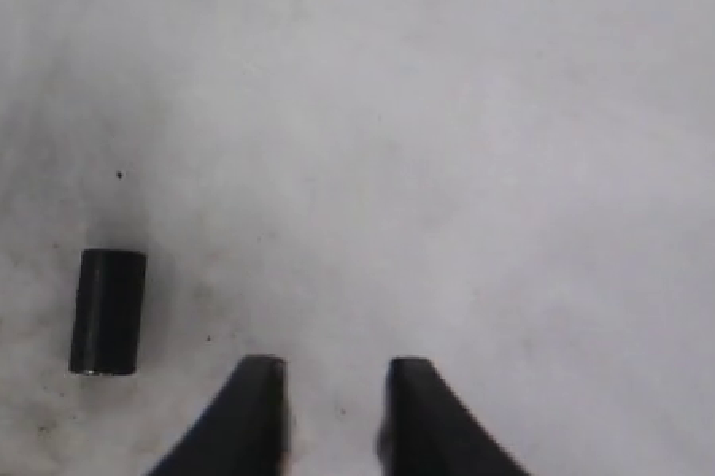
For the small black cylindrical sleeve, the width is 1.9 centimetres.
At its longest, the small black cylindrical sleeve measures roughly 3.4 centimetres.
